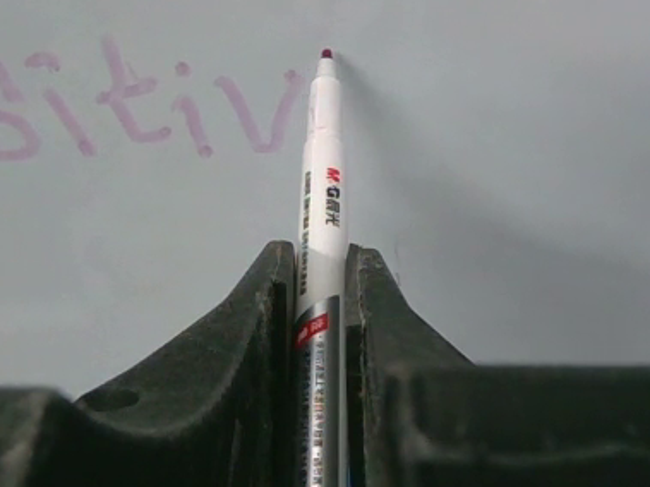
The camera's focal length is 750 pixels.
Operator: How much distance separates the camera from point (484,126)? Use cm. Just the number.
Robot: 20.8
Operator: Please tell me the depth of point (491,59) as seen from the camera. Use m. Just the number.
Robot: 0.194
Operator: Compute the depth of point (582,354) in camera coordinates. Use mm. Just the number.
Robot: 278
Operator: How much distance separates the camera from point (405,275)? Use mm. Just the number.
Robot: 246
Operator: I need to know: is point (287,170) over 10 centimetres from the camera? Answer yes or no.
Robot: Yes.
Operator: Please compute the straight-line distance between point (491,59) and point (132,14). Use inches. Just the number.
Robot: 3.7
